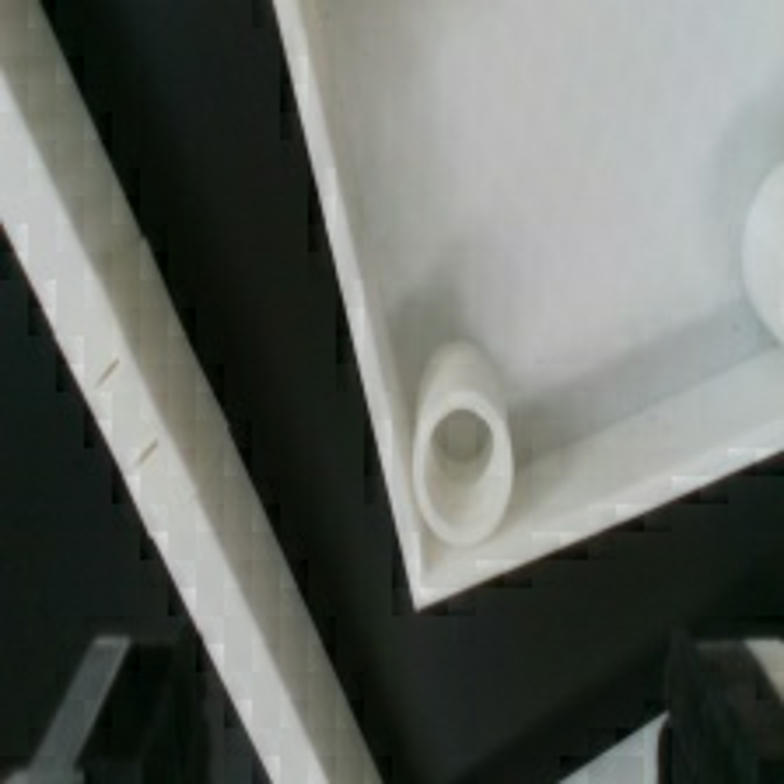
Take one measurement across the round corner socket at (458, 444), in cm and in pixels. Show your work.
True span ≈ 3.0 cm
Opposite edges: (414, 444), (509, 444)
Span in the image = 509 − 414 = 95 px
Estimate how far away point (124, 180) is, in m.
0.20
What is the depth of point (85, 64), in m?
0.19
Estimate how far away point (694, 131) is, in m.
0.17
